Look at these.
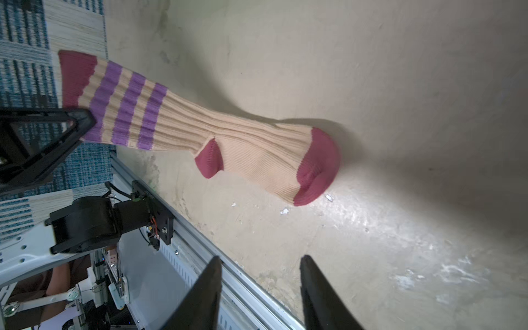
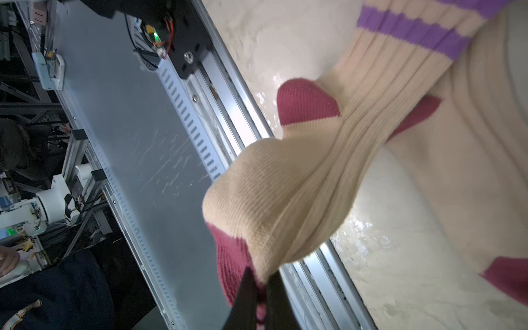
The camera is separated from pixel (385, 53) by 0.13m.
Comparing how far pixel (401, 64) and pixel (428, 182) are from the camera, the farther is pixel (428, 182).
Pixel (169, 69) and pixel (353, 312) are 0.41m apart.
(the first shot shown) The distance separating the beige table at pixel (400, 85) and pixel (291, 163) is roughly 0.10m.
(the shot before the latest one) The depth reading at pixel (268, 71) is 0.19m.
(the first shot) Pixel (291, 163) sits 0.18m from the camera.
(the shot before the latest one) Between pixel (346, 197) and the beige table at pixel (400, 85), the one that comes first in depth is the beige table at pixel (400, 85).
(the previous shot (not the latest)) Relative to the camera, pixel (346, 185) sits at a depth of 0.16m.
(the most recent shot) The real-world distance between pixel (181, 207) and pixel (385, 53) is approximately 0.36m.
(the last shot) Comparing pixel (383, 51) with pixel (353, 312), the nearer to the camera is pixel (383, 51).
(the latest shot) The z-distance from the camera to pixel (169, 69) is 0.29m.
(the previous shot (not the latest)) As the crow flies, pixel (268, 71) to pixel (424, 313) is 0.23m.
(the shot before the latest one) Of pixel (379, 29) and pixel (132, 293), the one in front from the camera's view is pixel (379, 29).
